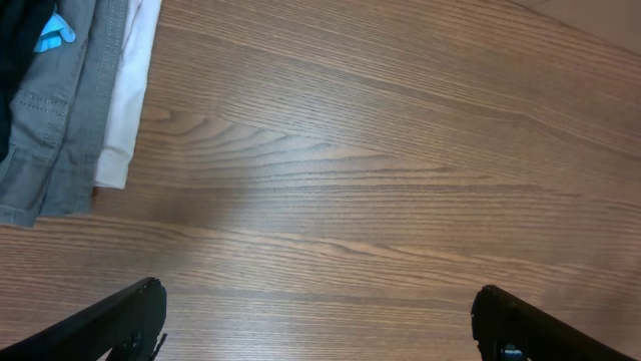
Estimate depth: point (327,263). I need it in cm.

I'd say 41.8 cm.

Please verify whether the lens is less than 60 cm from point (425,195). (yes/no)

yes

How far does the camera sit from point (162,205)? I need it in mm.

Point (162,205) sits about 357 mm away.

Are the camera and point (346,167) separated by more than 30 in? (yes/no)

no

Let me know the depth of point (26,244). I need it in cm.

Maybe 32.2 cm.

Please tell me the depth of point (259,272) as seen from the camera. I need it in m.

I'd estimate 0.393 m.

